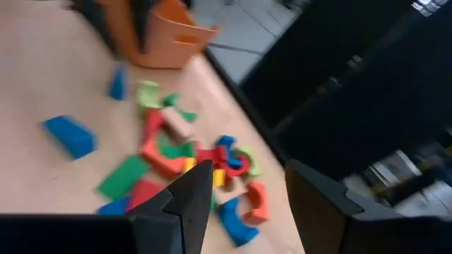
From the camera's point of view, which way should the gripper move to reach the red block seen at <146, 189>, left or right?
=> left
In this frame rotated by 180 degrees, is the red block seen at <146, 189> to the left or right of the blue block seen at <74, 136>?
=> left
Suppose the picture is rotated 360 degrees. Which side of the gripper would the blue block seen at <74, 136> then be on, right or left?
=> left
